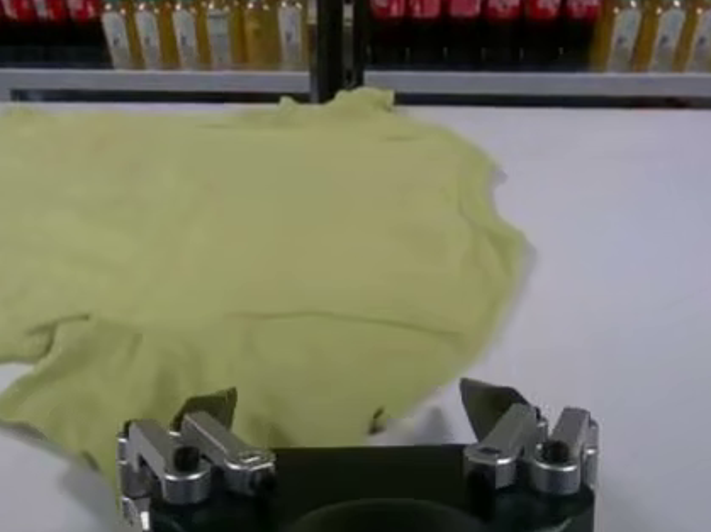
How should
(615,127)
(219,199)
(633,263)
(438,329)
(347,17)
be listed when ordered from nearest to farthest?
1. (438,329)
2. (633,263)
3. (219,199)
4. (615,127)
5. (347,17)

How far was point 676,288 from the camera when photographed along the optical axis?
33.9 centimetres

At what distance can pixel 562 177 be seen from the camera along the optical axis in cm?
48.1

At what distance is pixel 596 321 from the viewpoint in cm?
31.0

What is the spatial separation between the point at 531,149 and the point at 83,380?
1.422ft

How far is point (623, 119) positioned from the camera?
1.987 ft

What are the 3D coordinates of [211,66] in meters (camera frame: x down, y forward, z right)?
(-0.405, 1.141, -0.294)

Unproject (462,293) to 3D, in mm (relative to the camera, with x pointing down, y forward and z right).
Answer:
(16, 330, 62)

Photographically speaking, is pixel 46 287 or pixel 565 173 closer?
pixel 46 287

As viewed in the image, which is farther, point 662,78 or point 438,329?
point 662,78

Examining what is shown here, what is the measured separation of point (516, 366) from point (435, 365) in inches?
1.58

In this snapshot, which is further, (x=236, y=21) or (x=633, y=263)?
(x=236, y=21)

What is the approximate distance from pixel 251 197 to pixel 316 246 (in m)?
0.095

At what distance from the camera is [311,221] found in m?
0.406

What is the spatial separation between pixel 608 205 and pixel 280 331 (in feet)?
0.924

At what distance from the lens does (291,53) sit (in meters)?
1.110

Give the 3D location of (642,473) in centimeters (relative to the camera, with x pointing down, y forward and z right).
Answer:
(8.2, 22.4, 11.4)

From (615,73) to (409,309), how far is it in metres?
0.946

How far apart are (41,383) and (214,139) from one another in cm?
34.6

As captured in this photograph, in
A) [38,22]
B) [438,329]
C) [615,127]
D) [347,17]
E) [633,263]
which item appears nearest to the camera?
[438,329]

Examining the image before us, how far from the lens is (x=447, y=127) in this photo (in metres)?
0.571

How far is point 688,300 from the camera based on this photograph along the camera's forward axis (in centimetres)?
32.8

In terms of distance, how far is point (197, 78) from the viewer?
1.128 m
